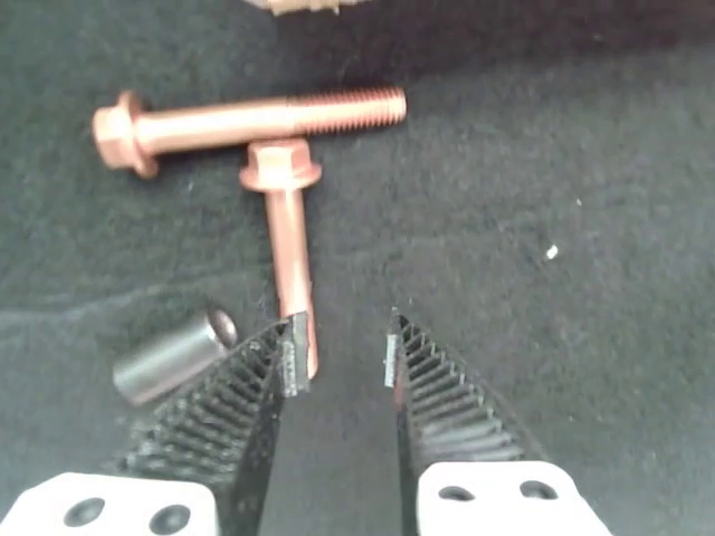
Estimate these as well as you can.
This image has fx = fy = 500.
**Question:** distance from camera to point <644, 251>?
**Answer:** 15.1 centimetres

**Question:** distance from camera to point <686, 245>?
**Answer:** 15.1 centimetres

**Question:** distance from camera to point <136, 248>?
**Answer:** 14.1 centimetres

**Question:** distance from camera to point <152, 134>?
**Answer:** 11.8 centimetres

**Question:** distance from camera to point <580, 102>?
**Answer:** 13.4 centimetres

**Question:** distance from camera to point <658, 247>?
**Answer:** 15.1 centimetres

